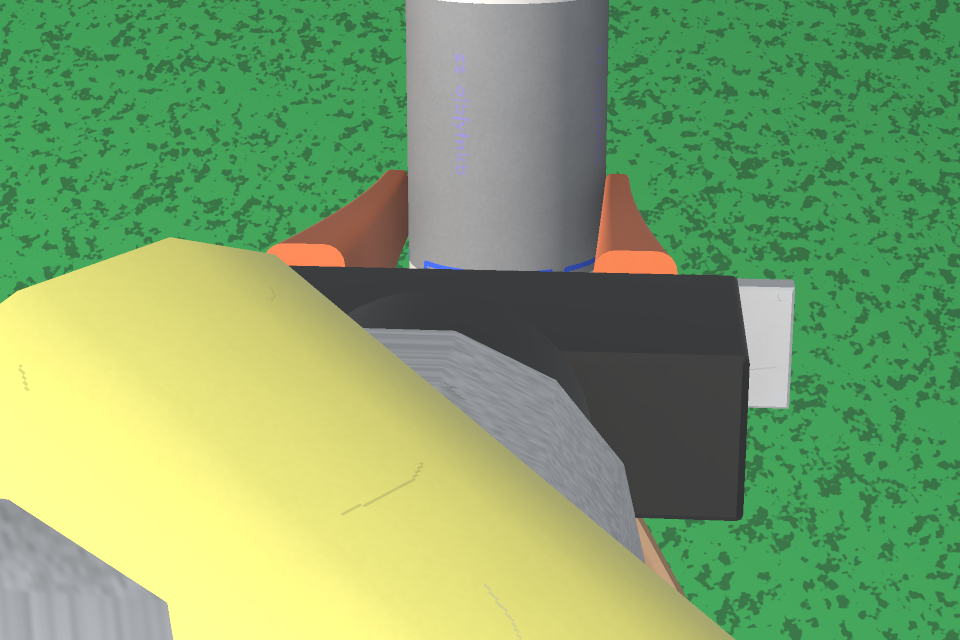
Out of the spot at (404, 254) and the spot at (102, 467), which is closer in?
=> The spot at (102, 467), by the look of it.
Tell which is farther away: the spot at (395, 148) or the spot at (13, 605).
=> The spot at (395, 148) is farther.
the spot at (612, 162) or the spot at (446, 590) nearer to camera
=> The closer one is the spot at (446, 590).
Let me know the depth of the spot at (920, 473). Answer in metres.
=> I'd estimate 1.50 metres.
